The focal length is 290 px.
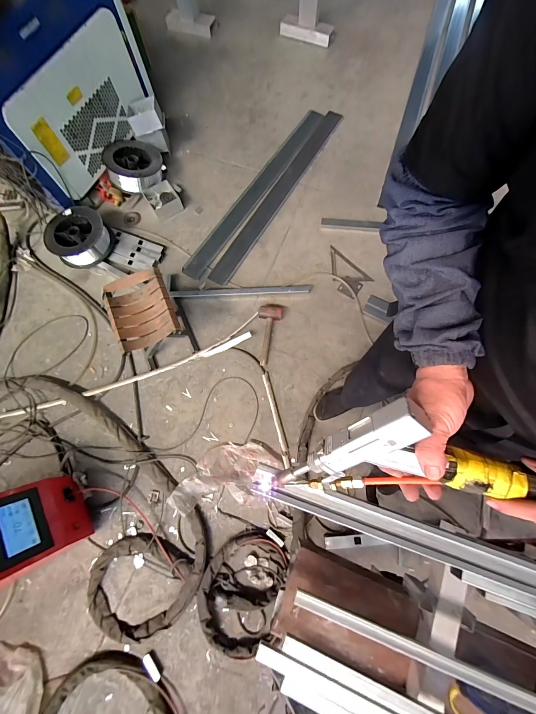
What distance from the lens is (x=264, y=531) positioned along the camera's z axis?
116.0 cm

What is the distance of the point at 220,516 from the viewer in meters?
1.173

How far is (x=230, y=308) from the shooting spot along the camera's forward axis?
141.0 centimetres

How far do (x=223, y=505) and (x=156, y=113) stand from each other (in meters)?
1.957

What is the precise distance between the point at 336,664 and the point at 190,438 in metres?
0.950

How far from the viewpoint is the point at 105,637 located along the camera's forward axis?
41.31 inches

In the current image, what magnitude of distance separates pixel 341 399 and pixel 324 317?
1.343 ft

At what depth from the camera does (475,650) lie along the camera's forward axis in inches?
19.71

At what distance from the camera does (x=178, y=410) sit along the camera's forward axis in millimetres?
1286

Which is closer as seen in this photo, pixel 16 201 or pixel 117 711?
pixel 117 711

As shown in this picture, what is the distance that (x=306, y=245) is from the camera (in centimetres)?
150.8

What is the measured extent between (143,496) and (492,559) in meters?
1.180

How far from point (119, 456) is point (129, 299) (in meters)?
0.655

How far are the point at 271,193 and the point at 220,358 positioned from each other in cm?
94.9

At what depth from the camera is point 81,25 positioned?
4.135 ft

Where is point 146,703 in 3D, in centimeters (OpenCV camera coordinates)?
(-41.4, 117.6, 98.5)

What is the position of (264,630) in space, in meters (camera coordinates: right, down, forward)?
(-0.014, 0.991, 1.051)

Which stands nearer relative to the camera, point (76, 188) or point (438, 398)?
point (438, 398)

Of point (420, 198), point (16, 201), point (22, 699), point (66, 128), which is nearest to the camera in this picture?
point (420, 198)

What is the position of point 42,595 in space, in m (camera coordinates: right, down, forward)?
(-0.853, 0.902, 1.096)

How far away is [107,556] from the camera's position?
110.2 cm

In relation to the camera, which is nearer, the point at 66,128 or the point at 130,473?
the point at 130,473

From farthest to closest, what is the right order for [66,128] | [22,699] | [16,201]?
[16,201]
[66,128]
[22,699]
